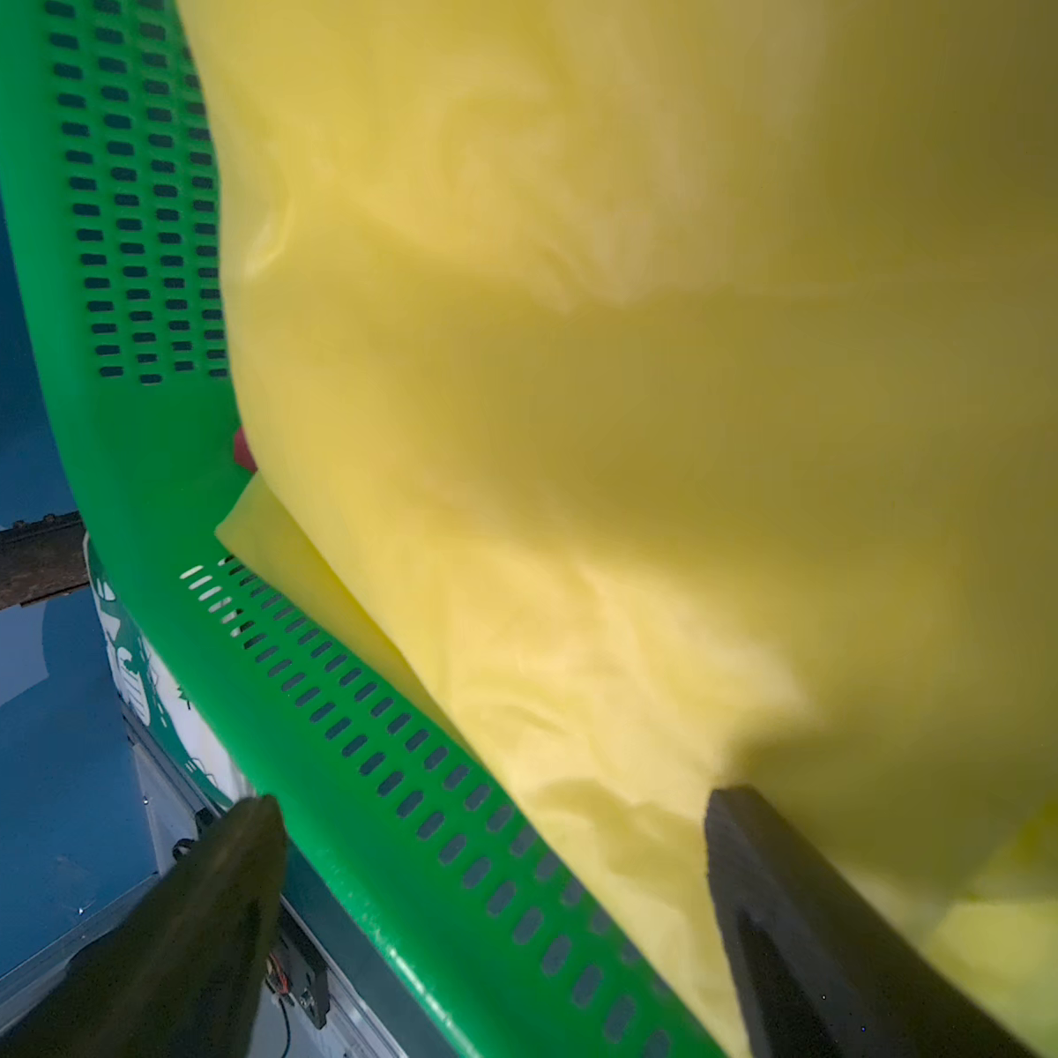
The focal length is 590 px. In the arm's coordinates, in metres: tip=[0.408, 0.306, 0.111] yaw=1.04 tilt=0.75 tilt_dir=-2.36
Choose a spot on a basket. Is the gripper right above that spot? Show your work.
Basket: pixel (512, 957)
Spot straight below the gripper: (573, 762)
Gap right in the image ≈ -0.004 m
Gap up in the image ≈ -0.037 m
Image right, in the arm's axes = (cos(yaw), sin(yaw)) = (cos(1.04), sin(1.04)) = (0.506, 0.862)
Image up, in the arm's axes = (-sin(yaw), cos(yaw)) = (-0.862, 0.506)
Move = gap right * image right + gap up * image up = -0.004 * (0.506, 0.862) + (-0.037) * (-0.862, 0.506) = (0.030, -0.022) m
Goal = tip + move = (0.408, 0.306) + (0.030, -0.022) = (0.438, 0.284) m
Distance to move = sqrt(0.030^2 + (-0.022)^2) = 0.037 m
Lined up (within 0.02 m)? 0.037 >= 0.02, so no
